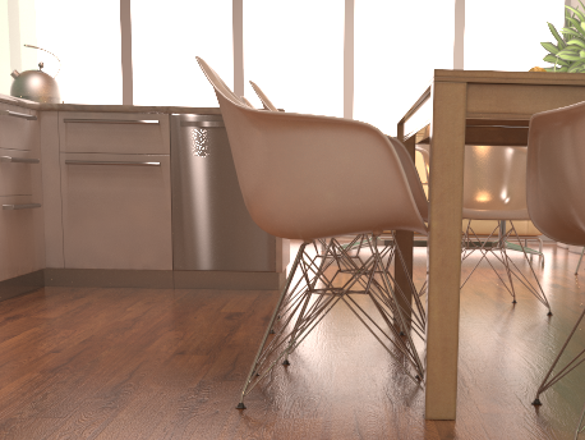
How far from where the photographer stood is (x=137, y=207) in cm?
586

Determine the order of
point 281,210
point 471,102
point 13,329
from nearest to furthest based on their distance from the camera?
point 471,102 < point 281,210 < point 13,329

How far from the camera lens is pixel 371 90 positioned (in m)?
10.9

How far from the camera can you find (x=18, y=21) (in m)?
8.27

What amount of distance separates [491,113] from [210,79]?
2.27 ft

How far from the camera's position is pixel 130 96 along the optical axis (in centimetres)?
1099

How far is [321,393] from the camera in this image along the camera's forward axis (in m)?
3.00

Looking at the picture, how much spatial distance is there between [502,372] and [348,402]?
680mm

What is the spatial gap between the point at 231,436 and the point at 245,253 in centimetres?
337

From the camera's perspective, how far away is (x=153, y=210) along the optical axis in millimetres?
5861

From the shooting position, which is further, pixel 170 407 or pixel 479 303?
pixel 479 303

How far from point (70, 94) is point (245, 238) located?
562 cm

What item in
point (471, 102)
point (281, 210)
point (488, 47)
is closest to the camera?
point (471, 102)

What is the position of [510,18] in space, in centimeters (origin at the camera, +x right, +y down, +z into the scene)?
(203, -184, 1079)

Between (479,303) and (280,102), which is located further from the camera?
(280,102)

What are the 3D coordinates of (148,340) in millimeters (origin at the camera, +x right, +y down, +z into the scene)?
(-500, 420, 3974)

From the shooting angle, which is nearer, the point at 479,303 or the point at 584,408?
the point at 584,408

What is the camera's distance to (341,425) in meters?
2.60

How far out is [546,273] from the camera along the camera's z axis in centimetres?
722

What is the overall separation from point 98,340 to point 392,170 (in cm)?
162

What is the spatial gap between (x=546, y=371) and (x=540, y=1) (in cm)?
794

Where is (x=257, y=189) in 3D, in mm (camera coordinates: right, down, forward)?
(-84, -70, 2852)

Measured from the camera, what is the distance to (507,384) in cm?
315
